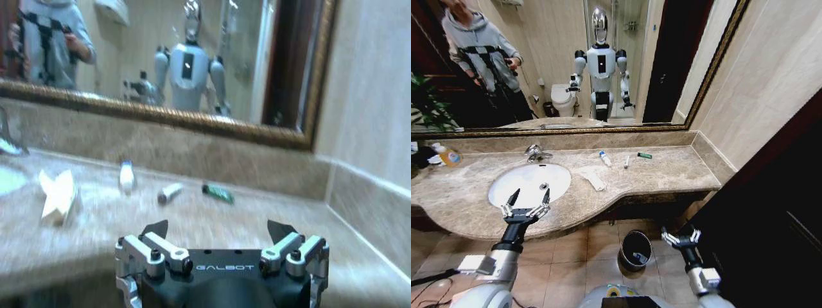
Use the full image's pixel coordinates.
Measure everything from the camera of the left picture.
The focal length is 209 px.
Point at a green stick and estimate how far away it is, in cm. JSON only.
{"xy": [218, 193], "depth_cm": 64.4}
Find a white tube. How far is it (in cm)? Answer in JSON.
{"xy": [169, 192], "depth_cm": 58.4}
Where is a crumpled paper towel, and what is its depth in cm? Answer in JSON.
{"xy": [59, 197], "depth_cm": 44.3}
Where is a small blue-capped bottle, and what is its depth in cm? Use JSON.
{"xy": [126, 176], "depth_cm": 58.3}
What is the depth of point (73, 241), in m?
0.372
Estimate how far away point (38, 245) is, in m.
0.348
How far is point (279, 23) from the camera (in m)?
1.637
